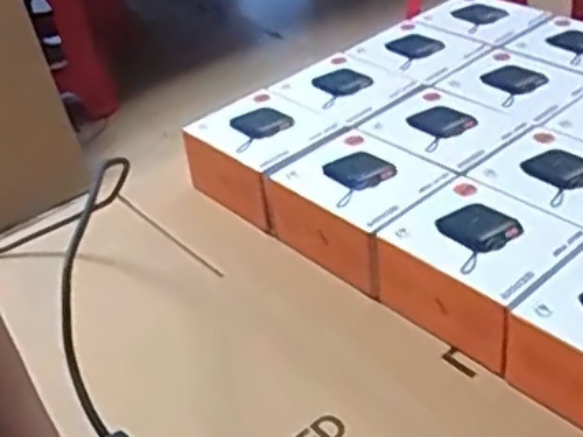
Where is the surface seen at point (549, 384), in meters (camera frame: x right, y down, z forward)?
(0.159, 0.102, 0.515)

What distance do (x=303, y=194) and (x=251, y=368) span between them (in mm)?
139

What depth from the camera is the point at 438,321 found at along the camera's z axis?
1.874 ft

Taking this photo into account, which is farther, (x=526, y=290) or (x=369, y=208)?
(x=369, y=208)

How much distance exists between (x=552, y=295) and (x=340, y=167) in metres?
0.201

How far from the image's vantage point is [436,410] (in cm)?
53.0

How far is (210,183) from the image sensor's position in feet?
2.325

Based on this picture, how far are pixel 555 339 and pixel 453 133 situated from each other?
9.08 inches

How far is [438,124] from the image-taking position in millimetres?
675

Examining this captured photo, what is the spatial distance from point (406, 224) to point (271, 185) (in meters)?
0.121

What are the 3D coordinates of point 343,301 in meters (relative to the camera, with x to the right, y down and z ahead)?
(0.039, 0.062, 0.618)

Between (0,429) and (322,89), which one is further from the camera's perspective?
(322,89)

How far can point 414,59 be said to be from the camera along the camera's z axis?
77.7 cm

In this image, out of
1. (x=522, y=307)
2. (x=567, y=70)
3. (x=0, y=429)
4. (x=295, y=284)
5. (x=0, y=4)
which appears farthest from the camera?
(x=0, y=4)

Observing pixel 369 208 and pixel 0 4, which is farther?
pixel 0 4

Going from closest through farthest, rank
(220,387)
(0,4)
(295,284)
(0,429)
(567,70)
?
(0,429) → (220,387) → (295,284) → (567,70) → (0,4)

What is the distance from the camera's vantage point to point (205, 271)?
2.161ft

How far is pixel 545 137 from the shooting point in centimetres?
65.9

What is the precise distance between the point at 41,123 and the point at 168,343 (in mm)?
959

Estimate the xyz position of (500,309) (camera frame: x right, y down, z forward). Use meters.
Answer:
(0.130, 0.056, 0.516)

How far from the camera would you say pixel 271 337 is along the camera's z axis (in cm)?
59.6

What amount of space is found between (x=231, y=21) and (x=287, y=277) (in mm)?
1817

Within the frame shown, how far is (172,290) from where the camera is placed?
0.643m
